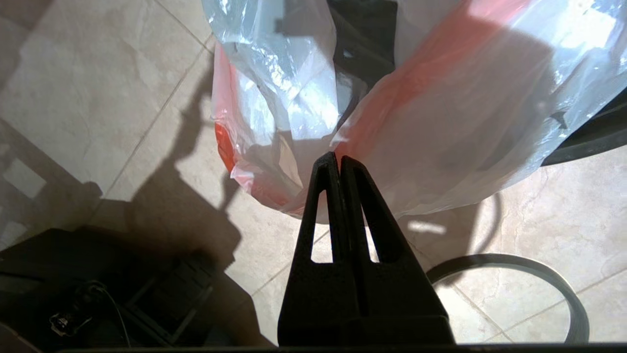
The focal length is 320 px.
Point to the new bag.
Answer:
(440,122)

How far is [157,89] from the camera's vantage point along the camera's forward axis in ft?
1.49

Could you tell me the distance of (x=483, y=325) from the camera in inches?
18.80

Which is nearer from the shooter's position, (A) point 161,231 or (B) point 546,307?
(B) point 546,307

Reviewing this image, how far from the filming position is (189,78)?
439 mm

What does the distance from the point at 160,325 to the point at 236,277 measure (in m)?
0.15

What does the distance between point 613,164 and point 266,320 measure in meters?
0.55

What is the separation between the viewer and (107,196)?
541 mm

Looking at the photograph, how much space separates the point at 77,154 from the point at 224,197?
265 millimetres

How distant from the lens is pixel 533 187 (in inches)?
15.61

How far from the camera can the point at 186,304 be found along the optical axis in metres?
0.44

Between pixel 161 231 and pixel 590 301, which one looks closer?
pixel 590 301

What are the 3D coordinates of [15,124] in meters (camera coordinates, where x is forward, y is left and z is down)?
(0.530, 0.498, -0.090)

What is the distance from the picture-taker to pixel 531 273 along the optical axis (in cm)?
43.4

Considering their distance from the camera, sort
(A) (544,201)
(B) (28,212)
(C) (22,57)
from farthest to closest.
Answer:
(B) (28,212) → (C) (22,57) → (A) (544,201)

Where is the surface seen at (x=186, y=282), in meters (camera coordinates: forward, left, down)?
(0.452, 0.181, 0.148)

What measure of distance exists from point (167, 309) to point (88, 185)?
10.77 inches

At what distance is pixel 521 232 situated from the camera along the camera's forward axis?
16.45 inches
